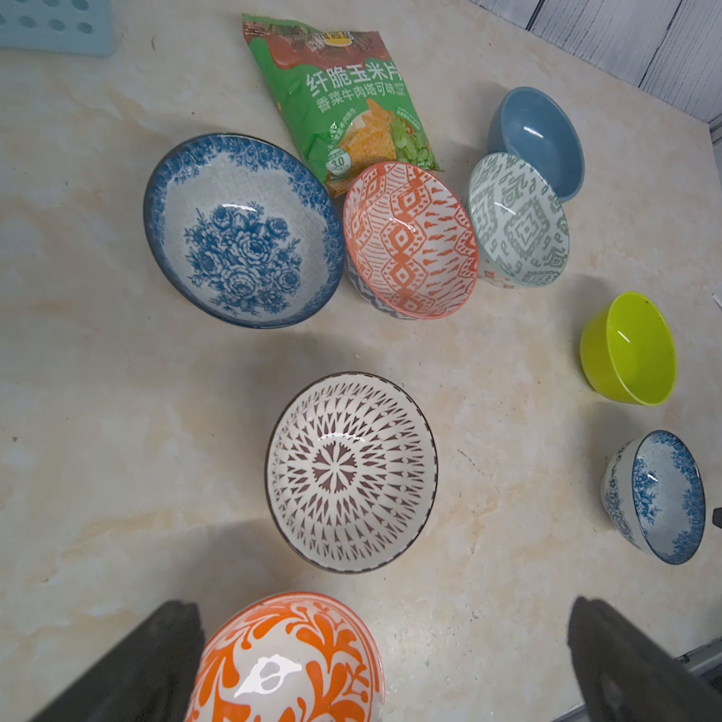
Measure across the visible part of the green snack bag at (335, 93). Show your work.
Physical span ~ 10.5 cm
Edges: (284, 118), (395, 65)
Span in the image = sqrt((395 - 284)**2 + (118 - 65)**2) = 123 px
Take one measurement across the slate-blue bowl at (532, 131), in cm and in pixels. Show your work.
Physical span ~ 11.3 cm
Edges: (497, 109), (584, 169)
Span in the image = sqrt((584 - 497)**2 + (169 - 109)**2) = 106 px
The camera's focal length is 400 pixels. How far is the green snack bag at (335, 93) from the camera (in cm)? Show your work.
Distance = focal length * physical span / span in the image = 400 * 10.5 / 123 = 34.1 cm
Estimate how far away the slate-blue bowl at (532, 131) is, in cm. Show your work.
Distance = focal length * physical span / span in the image = 400 * 11.3 / 106 = 42.6 cm
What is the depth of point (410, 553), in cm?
31.5
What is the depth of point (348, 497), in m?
0.286
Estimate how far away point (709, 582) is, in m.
0.473
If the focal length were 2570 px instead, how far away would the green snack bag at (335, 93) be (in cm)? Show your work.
Distance = focal length * physical span / span in the image = 2570 * 10.5 / 123 = 219.4 cm
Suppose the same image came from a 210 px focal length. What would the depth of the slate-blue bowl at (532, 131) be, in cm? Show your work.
Distance = focal length * physical span / span in the image = 210 * 11.3 / 106 = 22.4 cm
